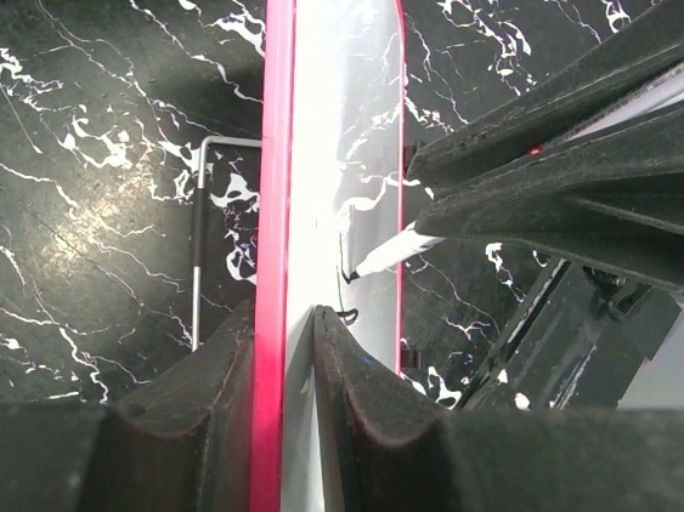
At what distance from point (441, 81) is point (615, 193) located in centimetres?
32.7

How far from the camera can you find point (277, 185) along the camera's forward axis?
0.376 feet

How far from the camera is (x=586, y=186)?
12.9 cm

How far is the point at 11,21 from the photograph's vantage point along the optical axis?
307 millimetres

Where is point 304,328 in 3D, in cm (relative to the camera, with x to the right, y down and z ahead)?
(-0.9, 1.8, 12.8)

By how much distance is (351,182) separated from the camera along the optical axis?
194 mm

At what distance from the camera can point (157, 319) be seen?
1.101ft

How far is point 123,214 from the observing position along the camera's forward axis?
330mm

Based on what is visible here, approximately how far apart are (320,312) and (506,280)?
1.145ft

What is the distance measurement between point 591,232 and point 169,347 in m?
0.270

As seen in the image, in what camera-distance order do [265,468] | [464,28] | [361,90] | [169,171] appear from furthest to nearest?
[464,28]
[169,171]
[361,90]
[265,468]

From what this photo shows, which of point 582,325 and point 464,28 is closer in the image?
point 464,28

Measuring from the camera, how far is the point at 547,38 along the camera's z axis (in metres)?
0.478

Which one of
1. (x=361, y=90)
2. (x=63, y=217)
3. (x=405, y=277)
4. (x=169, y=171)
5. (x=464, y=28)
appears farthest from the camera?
(x=464, y=28)

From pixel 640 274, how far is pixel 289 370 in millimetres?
101

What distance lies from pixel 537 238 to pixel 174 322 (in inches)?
10.11

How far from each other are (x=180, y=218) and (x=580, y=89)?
272 mm

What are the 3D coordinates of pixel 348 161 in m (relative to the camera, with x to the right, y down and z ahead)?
(0.002, -0.033, 0.187)

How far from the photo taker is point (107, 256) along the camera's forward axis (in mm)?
325

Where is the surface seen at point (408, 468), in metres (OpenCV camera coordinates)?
(0.005, 0.016, 0.039)

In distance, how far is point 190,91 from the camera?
350mm

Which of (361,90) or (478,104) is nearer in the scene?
(361,90)

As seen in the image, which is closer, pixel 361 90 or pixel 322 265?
pixel 322 265
